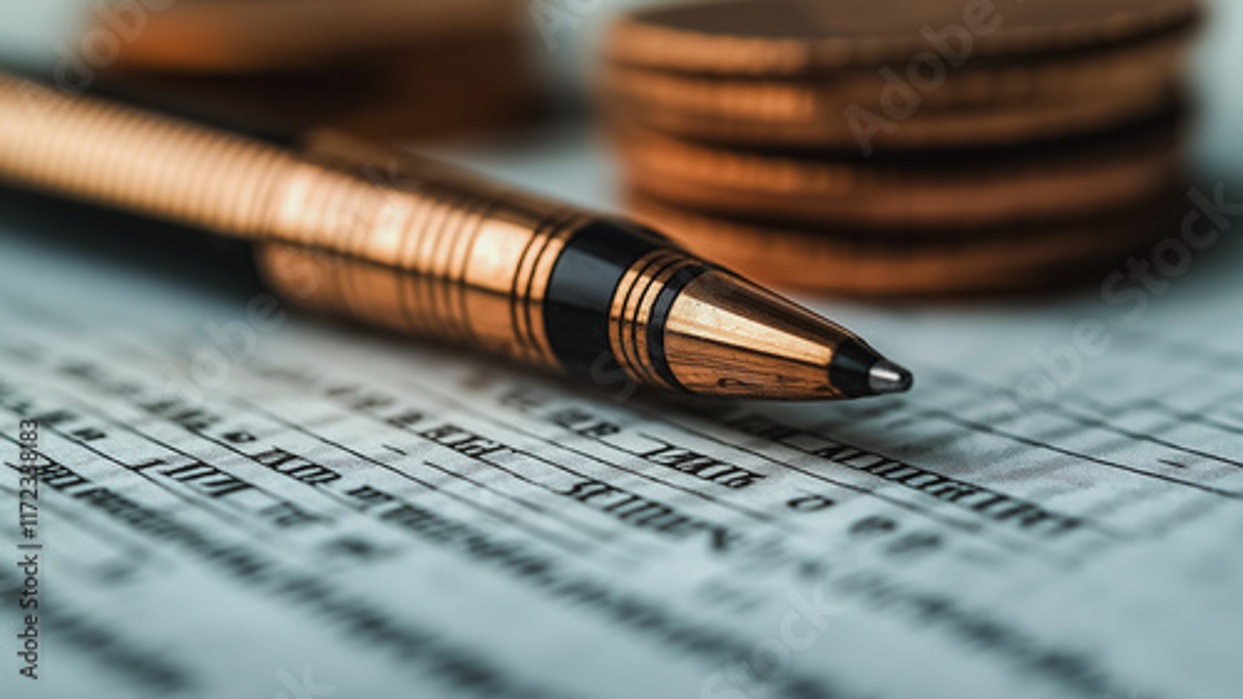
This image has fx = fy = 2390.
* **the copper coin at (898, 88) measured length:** 20mm.
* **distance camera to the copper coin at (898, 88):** 82mm.
